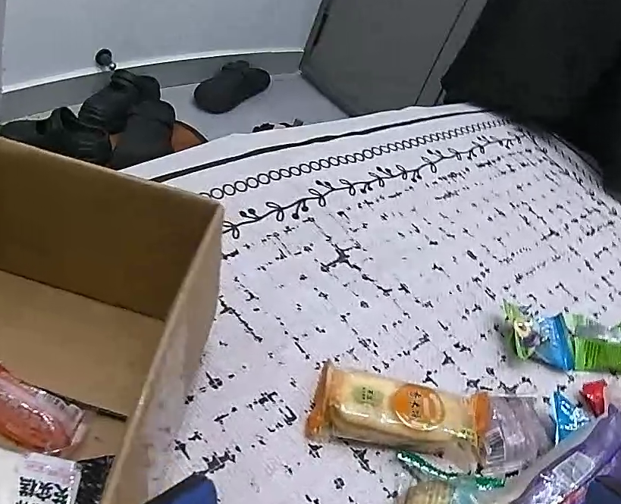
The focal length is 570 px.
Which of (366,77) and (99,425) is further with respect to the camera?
(366,77)

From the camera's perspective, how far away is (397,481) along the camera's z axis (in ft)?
0.917

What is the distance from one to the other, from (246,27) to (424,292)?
4.218ft

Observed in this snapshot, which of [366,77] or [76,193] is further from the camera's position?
[366,77]

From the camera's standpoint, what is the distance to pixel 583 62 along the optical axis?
55.9cm

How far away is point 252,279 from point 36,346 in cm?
14.8

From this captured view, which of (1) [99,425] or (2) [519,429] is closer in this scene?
(1) [99,425]

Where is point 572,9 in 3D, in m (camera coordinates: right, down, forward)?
(0.282, -0.290, 0.553)

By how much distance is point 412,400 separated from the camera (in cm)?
29.3

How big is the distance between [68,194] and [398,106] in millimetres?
1279

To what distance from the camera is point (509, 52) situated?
62.4 centimetres

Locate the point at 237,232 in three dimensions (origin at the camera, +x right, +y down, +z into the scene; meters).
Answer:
(-0.051, -0.015, 0.396)

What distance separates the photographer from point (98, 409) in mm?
262

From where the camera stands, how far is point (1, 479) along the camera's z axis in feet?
0.669

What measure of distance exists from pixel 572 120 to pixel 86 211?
559mm

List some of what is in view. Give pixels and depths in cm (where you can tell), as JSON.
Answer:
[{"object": "cardboard box", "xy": [181, 326], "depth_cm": 22.1}, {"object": "purple bar", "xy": [579, 474]}, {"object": "orange packet", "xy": [26, 413], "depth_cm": 23.8}, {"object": "orange biscuit pack", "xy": [397, 413], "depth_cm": 28.4}, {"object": "white packet", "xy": [22, 493], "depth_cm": 20.0}, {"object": "patterned cloth", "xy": [424, 235], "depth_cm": 44.3}]

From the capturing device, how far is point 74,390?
0.266 m

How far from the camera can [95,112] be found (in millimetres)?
1149
